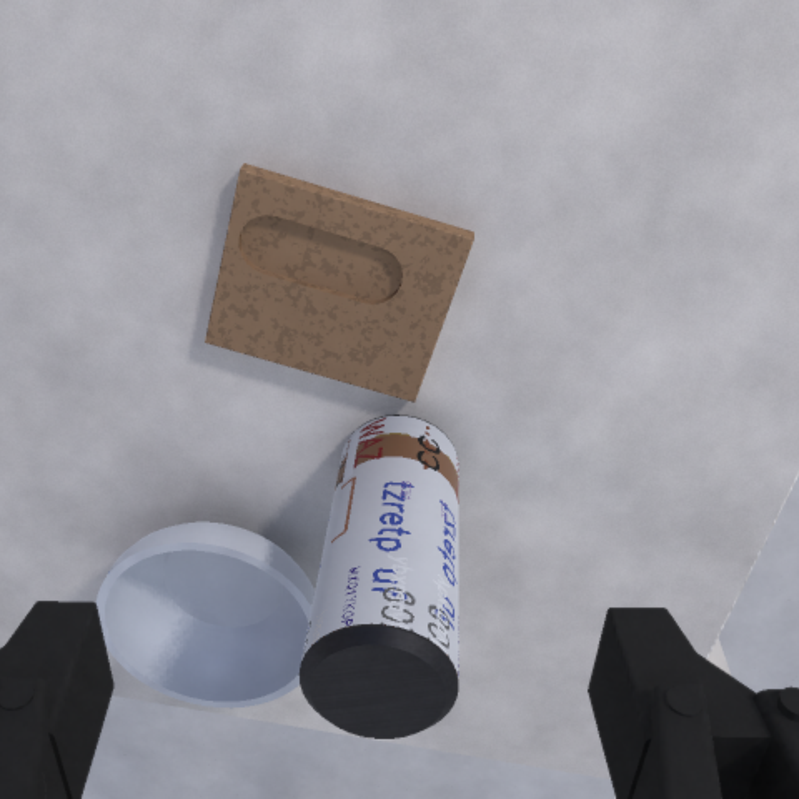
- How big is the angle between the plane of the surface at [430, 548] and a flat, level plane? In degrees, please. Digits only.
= 90
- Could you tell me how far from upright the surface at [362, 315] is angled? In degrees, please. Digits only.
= 90
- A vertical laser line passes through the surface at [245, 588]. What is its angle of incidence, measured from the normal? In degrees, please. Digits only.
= 0
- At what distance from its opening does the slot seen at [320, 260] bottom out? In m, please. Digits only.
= 0.004
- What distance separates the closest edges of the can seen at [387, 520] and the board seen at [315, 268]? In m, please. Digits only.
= 0.009
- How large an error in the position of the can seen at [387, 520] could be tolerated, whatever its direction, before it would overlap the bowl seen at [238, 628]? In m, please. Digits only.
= 0.036
